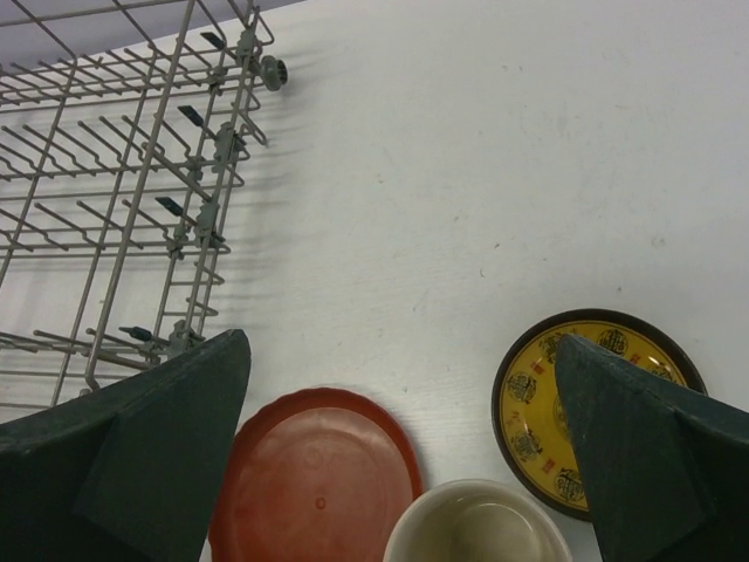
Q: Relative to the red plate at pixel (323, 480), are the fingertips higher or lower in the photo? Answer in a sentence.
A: The fingertips are higher in the photo.
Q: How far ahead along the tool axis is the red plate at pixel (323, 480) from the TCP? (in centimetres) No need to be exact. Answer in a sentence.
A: The forward distance from the fingertips along the gripper's pointing direction to the red plate at pixel (323, 480) is 5 centimetres.
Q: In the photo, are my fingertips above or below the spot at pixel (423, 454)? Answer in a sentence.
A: In the photo, the fingertips are above the spot at pixel (423, 454).
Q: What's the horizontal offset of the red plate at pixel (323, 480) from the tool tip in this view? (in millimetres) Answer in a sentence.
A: For the fingers to line up with the red plate at pixel (323, 480), the hand should shift 66 millimetres left.
